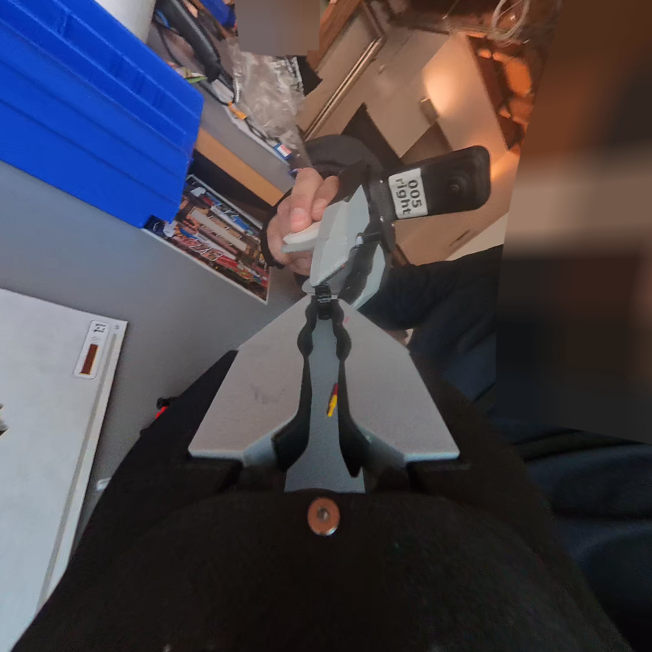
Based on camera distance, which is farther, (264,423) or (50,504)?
(50,504)

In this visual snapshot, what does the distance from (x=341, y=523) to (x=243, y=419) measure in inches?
1.38

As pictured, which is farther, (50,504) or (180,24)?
(180,24)

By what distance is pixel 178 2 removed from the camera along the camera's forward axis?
479 mm

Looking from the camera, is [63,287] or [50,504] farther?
[63,287]

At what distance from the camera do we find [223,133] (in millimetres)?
441

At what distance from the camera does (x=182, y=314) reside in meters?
0.26

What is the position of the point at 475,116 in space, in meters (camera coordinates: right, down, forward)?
(2.615, -3.666, 4.782)

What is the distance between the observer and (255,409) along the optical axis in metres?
0.07

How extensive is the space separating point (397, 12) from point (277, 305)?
7.31 metres

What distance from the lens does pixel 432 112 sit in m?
4.88

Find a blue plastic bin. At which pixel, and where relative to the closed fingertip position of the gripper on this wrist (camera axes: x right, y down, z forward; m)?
[88,106], offset (-0.173, -0.145, 0.047)

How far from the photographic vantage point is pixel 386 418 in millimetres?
72

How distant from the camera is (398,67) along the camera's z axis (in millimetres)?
4959

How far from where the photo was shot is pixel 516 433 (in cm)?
28.9

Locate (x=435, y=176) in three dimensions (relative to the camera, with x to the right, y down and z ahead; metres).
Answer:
(0.088, -0.121, 0.221)

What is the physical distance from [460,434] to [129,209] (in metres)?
0.33

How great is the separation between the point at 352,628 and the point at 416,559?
0.01 metres
